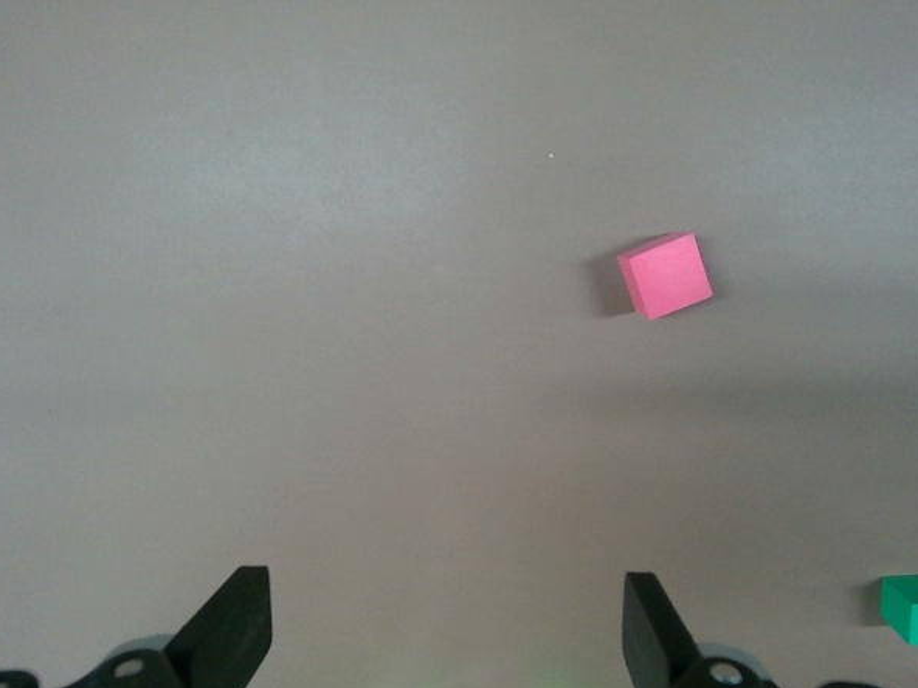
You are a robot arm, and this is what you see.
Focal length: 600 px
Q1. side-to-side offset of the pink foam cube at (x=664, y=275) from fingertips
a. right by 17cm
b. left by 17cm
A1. a.

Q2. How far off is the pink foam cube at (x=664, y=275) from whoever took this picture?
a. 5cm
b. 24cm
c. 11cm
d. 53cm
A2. d.

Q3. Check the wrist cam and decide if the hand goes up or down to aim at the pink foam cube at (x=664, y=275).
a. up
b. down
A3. a.

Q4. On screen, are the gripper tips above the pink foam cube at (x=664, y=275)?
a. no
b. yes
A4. a.

